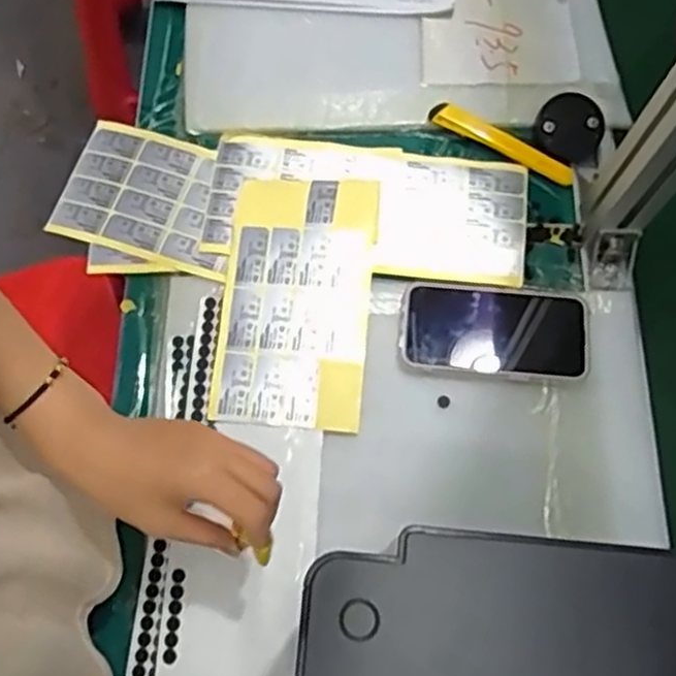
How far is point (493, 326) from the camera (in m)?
0.625
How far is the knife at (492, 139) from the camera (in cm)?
69.0
